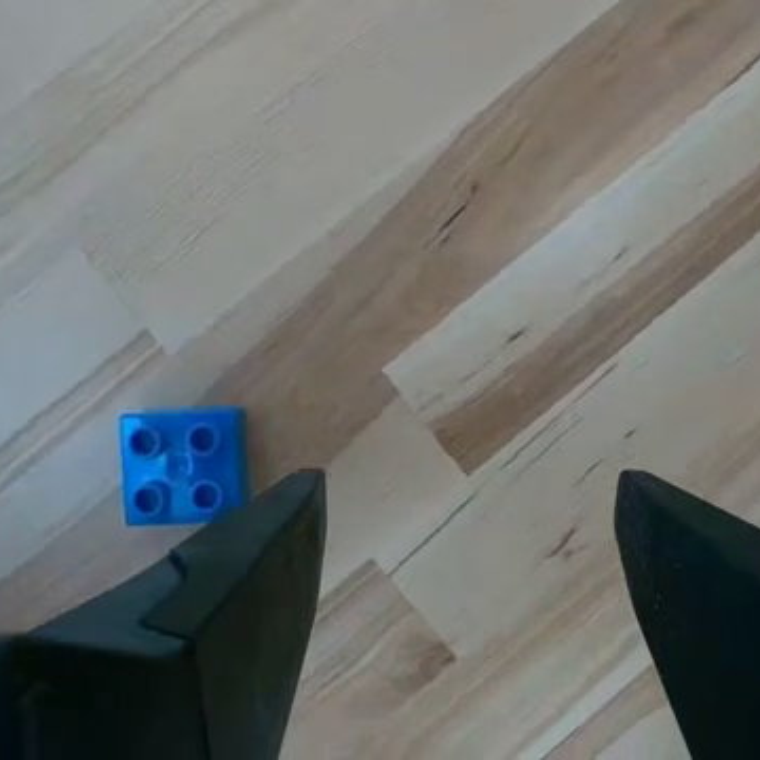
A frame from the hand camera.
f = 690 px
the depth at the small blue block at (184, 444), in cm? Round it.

19 centimetres.

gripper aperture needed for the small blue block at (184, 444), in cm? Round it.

3 centimetres

